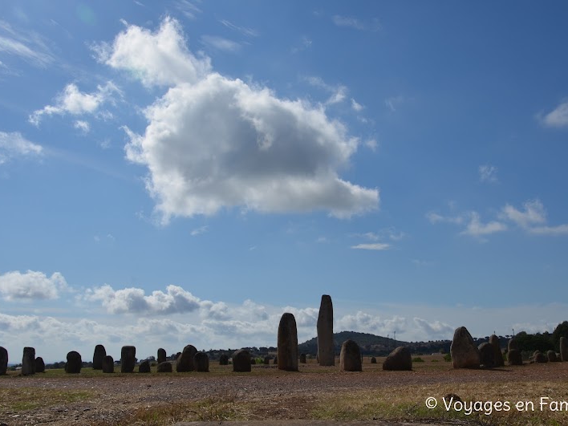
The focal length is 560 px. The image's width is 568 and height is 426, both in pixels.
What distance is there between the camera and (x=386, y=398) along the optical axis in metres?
13.6

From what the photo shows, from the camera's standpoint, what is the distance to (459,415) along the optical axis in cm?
1050

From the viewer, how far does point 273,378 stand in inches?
934

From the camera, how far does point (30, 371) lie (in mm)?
32143

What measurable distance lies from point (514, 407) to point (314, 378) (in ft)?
41.6

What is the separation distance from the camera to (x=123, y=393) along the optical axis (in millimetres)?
17965

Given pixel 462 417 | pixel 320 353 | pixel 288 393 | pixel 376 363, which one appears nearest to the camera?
pixel 462 417

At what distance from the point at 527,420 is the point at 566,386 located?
6.49 m

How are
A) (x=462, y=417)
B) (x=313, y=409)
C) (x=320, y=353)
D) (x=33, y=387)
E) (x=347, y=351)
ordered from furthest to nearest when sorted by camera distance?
(x=320, y=353)
(x=347, y=351)
(x=33, y=387)
(x=313, y=409)
(x=462, y=417)

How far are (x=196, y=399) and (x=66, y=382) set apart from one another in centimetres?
1244

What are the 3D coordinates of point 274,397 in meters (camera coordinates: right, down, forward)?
(-0.24, 4.88, 14.79)

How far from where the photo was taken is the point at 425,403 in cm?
1190

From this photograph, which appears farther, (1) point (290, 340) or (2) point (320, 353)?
(2) point (320, 353)

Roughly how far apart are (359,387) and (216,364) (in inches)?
1117

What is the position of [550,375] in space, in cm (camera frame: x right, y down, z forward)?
(1026, 627, 2147)

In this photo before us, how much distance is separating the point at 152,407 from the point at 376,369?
65.0 ft

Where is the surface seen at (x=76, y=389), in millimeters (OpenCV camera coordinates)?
(-7346, 6261, 19884)

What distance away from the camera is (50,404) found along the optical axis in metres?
15.0

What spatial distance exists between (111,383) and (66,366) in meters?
12.9

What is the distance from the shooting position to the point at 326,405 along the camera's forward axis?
1283 cm

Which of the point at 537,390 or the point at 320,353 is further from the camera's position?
the point at 320,353

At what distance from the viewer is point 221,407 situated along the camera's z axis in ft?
41.1

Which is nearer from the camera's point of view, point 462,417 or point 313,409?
point 462,417
